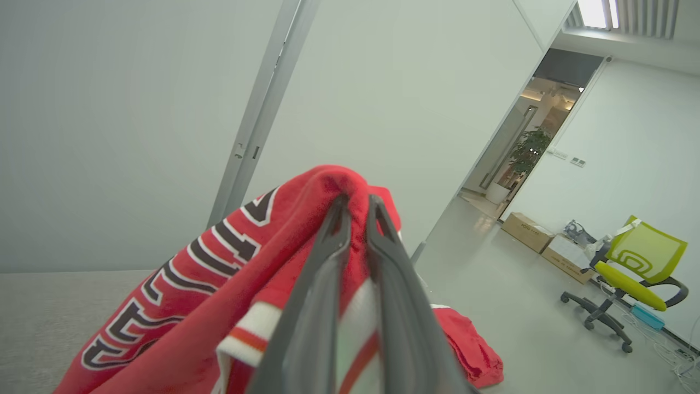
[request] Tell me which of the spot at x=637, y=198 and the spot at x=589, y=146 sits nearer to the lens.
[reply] the spot at x=637, y=198
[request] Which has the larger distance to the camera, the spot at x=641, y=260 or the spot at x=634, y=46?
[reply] the spot at x=634, y=46
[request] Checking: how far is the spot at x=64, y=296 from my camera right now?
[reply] 0.29 meters
